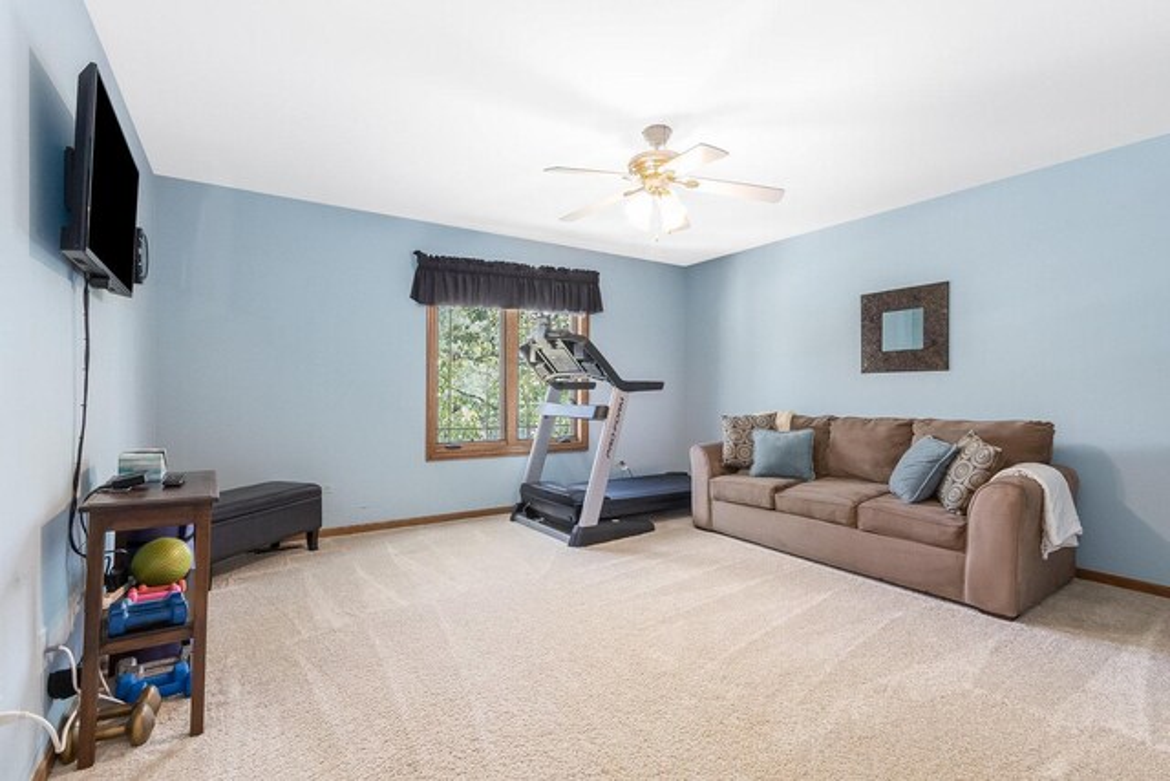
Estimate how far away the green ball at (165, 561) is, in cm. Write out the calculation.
Opposite edges: (131, 560), (193, 560)
Physical size: about 21.8 cm
Size in pixels = 193 - 131 = 62 px
Focal length: about 570 px
Distance from the camera = focal length * physical size / size in pixels = 570 * 21.8 / 62 = 200.4 cm
